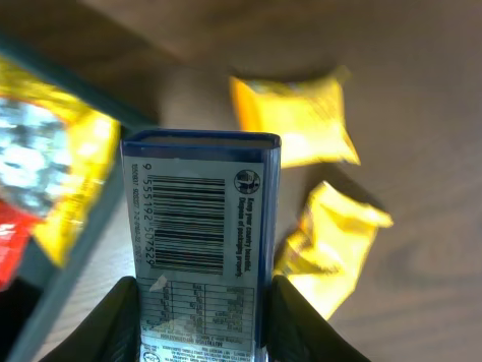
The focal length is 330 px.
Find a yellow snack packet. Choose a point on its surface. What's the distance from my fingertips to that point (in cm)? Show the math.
Where the fingertips would meet: pixel (202, 302), depth ≈ 9.5 cm
Yellow snack packet: pixel (293, 110), depth ≈ 20.8 cm
Forward = object depth − fingertip depth = 20.8 − 9.5 = 11.3 cm
Right of the fingertips ≈ 5.7 cm
Down from the fingertips ≈ -8.0 cm
Distance = √(forward² + right² + down²) = √(11.3² + 5.7² + (-8.0)²) = 15.0 cm
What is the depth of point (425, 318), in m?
0.256
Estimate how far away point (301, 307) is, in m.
0.076
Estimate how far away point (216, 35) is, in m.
0.226
